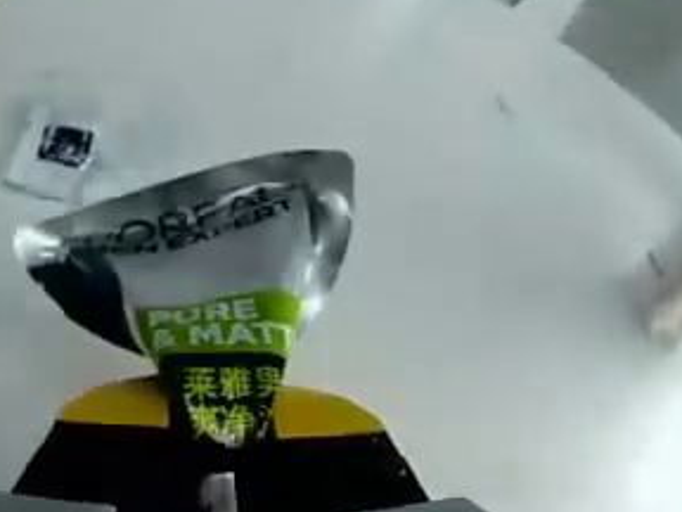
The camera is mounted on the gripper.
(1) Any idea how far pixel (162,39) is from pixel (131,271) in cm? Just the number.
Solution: 23.6
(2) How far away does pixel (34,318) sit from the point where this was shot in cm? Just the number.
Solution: 14.9
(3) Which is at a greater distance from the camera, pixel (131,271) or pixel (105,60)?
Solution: pixel (105,60)
